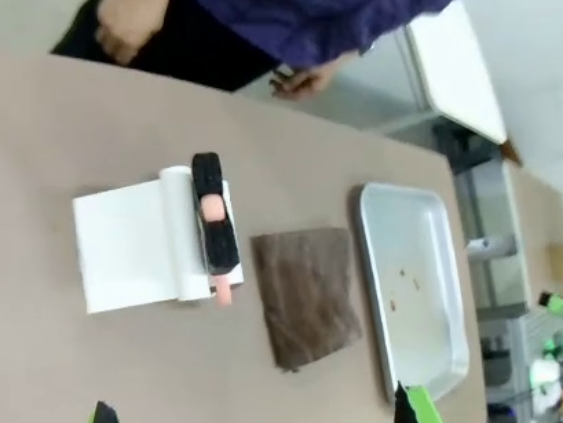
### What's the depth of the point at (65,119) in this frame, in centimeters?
The camera is 42.8 cm from the point at (65,119).

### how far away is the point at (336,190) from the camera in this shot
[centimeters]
Looks like 71.5 cm.

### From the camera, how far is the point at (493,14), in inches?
About 117.5 in from the camera.

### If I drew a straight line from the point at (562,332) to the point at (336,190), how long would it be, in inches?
Roughly 88.0 in in a straight line.

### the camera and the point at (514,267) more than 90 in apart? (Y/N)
Y

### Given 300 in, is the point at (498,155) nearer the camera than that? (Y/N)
Y

